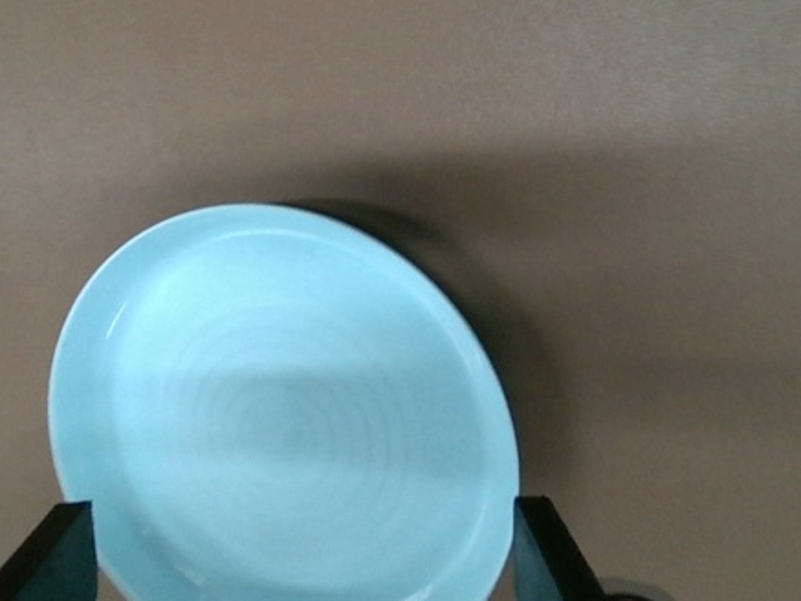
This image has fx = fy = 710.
Question: In this picture, the pale blue plate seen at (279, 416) is left of the gripper or right?
Answer: Hmm, left.

Question: How deep is the pale blue plate relative to the fingertips, in the gripper's pointing direction? Measure in cm.
Answer: About 11.4 centimetres.

